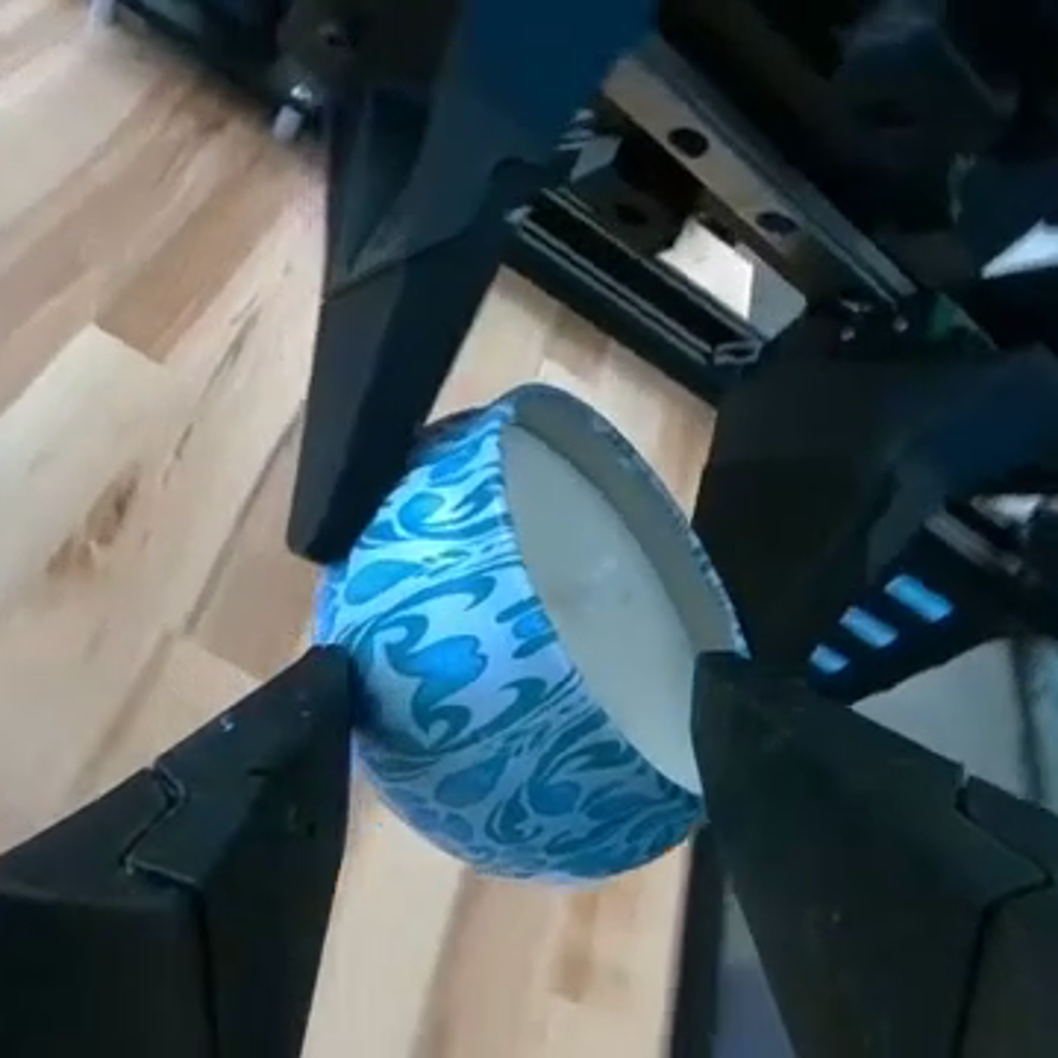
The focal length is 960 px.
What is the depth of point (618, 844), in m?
0.108
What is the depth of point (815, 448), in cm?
15.5
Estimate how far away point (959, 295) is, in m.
0.157
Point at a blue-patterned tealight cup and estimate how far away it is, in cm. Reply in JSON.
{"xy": [524, 603], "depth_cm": 9.9}
